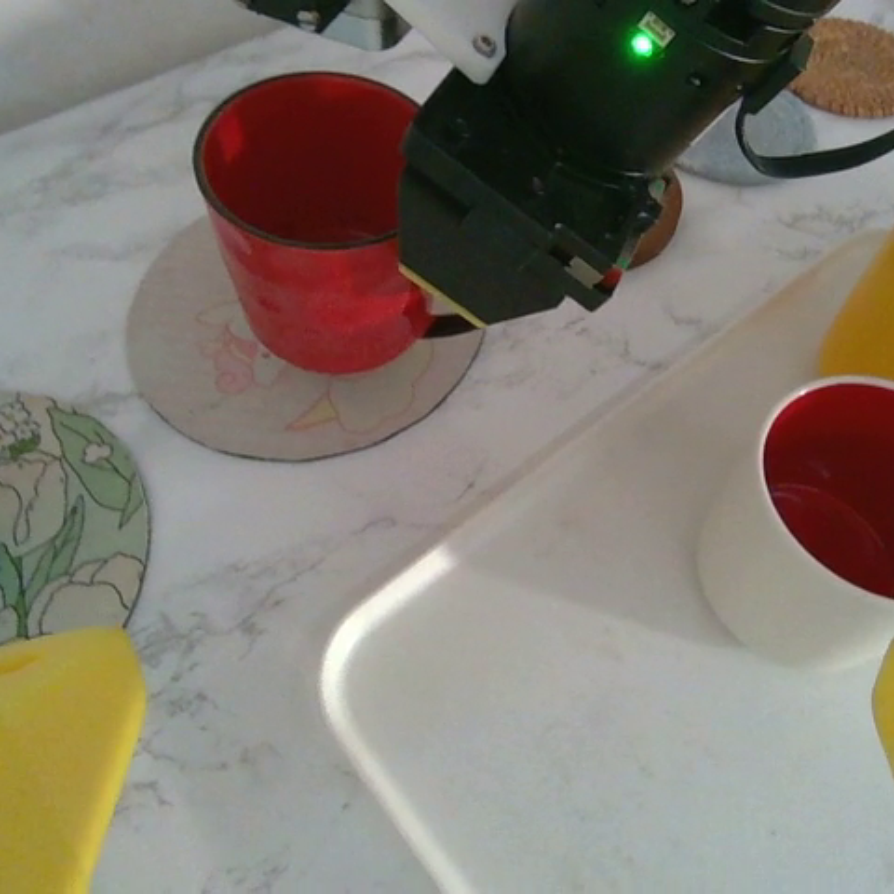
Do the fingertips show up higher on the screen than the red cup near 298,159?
no
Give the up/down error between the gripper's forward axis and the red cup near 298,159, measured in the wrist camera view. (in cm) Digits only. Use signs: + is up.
2.7
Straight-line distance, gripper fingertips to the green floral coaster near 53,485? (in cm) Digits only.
28.9
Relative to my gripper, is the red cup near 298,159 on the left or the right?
left
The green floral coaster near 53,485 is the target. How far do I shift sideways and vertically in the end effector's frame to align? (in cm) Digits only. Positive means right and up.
-19.6, -9.6
